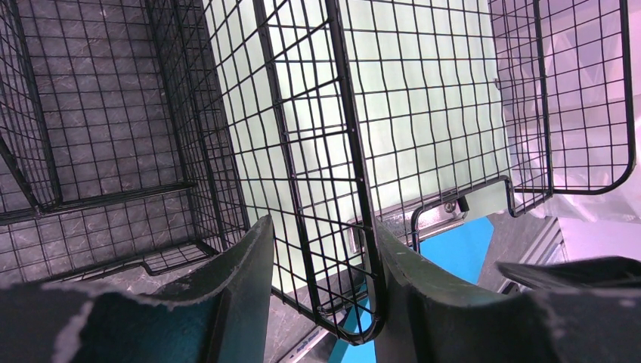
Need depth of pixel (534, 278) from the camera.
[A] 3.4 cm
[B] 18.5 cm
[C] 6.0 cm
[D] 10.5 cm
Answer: [B] 18.5 cm
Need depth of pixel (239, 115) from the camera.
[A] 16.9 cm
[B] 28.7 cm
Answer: [A] 16.9 cm
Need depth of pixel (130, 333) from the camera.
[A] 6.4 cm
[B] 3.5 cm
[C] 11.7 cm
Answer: [B] 3.5 cm
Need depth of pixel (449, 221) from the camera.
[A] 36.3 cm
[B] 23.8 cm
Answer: [B] 23.8 cm
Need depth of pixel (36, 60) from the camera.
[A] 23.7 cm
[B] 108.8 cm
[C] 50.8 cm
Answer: [A] 23.7 cm
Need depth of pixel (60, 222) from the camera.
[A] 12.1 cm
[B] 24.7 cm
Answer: [B] 24.7 cm
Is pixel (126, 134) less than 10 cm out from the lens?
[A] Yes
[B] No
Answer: [B] No
